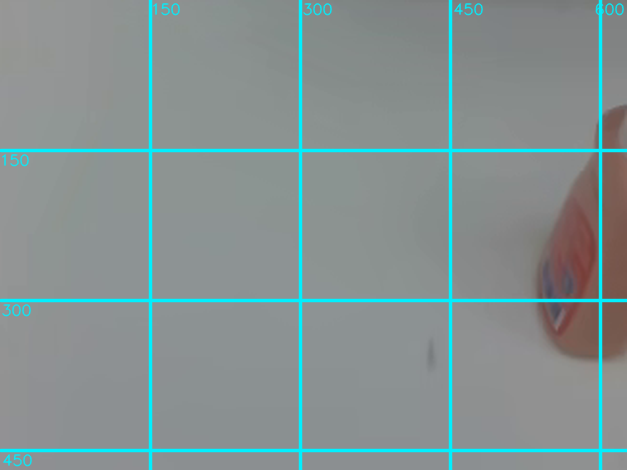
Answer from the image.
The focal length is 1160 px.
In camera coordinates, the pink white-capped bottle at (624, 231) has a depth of 0.357 m.
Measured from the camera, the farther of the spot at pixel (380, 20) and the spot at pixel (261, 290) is the spot at pixel (380, 20).
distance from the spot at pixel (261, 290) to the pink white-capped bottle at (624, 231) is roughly 0.135 m
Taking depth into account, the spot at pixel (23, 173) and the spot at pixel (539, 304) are 0.204 m apart.
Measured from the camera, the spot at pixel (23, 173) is 0.454 m away.
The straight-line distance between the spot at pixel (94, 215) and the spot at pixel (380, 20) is 0.163 m.
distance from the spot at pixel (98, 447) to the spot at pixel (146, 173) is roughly 0.119 m
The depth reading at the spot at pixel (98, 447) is 0.387 m.
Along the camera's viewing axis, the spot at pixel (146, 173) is 0.459 m out.
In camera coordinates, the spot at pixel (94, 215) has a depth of 0.445 m.
